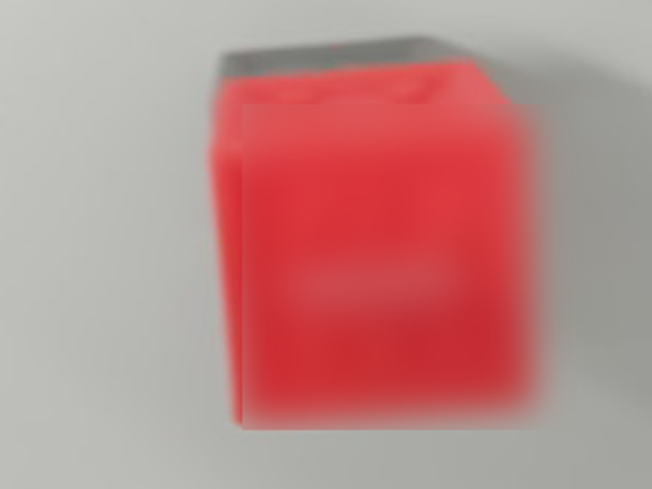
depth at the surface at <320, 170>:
196 mm
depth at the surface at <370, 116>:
210 mm
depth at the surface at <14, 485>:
337 mm
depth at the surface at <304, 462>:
337 mm
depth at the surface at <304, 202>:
197 mm
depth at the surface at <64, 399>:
327 mm
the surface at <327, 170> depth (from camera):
196 mm
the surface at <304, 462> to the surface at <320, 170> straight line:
161 mm
